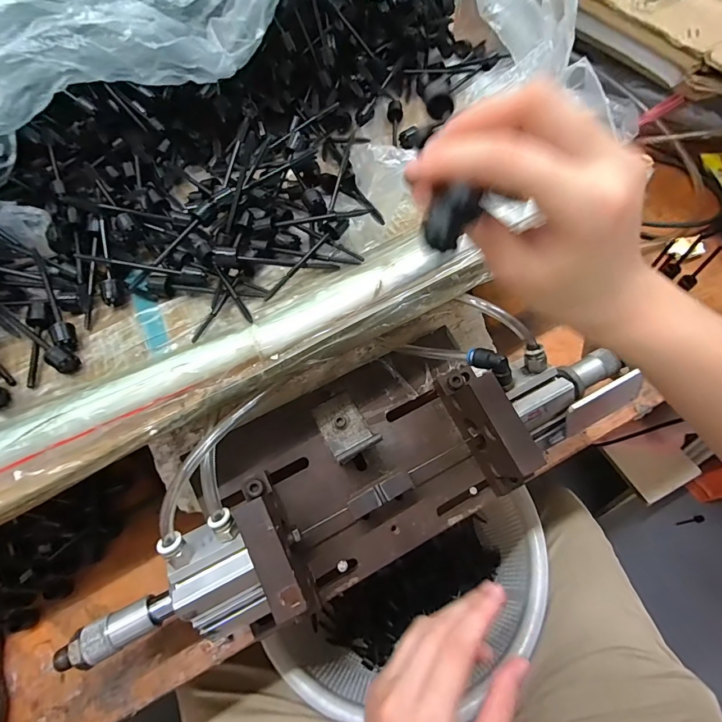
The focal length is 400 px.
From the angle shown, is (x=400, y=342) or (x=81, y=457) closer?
(x=81, y=457)

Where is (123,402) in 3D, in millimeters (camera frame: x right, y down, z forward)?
(-140, 25, 238)

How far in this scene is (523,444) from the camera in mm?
269

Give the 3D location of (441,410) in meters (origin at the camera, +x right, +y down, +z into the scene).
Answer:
(0.068, 0.042, 0.341)

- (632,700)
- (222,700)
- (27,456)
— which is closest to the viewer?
(27,456)

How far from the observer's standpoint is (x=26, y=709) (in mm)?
292

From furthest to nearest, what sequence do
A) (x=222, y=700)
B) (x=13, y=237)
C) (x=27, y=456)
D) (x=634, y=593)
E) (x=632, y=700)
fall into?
(x=634, y=593)
(x=222, y=700)
(x=632, y=700)
(x=13, y=237)
(x=27, y=456)

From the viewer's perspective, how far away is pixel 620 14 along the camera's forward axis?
1.623 feet

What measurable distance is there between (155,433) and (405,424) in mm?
186

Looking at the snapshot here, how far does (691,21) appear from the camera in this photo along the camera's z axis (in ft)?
1.51

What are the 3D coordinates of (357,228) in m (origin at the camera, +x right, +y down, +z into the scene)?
(-0.003, -0.104, 0.316)

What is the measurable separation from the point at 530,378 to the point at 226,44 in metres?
0.37

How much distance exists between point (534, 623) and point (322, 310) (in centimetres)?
42.4

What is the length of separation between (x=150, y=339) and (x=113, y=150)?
207mm

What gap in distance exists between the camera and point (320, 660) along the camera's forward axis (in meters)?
0.51

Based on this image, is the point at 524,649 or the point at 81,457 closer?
the point at 81,457

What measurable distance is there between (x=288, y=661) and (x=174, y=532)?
29.5 cm

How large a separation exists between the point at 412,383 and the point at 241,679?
0.37 metres

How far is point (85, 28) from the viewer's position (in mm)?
239

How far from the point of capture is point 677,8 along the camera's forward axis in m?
0.47

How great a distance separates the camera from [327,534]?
12.18 inches

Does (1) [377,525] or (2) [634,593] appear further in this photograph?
(2) [634,593]

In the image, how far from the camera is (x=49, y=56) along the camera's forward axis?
0.757 ft
